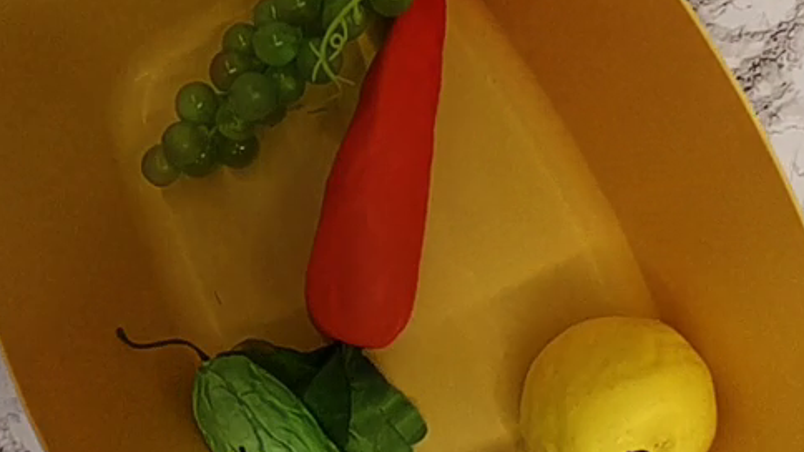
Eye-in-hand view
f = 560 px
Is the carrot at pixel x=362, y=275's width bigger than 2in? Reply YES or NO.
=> NO.
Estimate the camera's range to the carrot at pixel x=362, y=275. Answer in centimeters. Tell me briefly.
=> The range from the camera to the carrot at pixel x=362, y=275 is 19.8cm.
